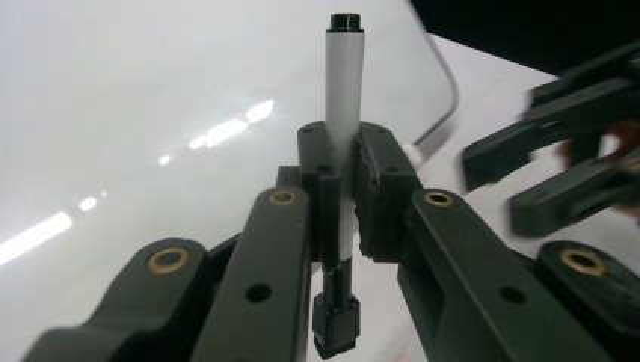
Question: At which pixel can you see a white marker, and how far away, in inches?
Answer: (343, 113), 4.0 inches

